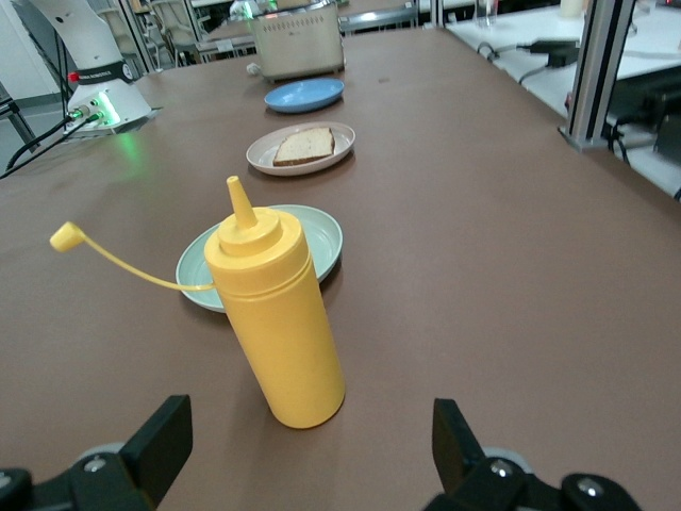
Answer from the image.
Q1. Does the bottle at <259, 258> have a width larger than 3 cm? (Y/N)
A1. Y

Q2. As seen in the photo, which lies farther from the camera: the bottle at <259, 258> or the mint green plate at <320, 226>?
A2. mint green plate

